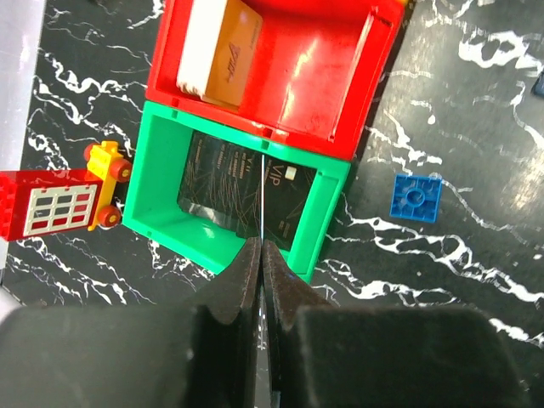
1. Could a parallel gripper set to 1.9 in close around the blue brick?
A. No
B. Yes
B
2. How far away from the viewer does the red bin at (323, 76) sit?
A. 11.9 in
B. 18.0 in
C. 27.3 in
D. 41.4 in
A
3. What is the depth value of the black VIP card?
A. 6.3 in
B. 13.5 in
B
4. Which of these two is further from the camera: the green bin at (166, 208), the blue brick?
A. the green bin
B. the blue brick
A
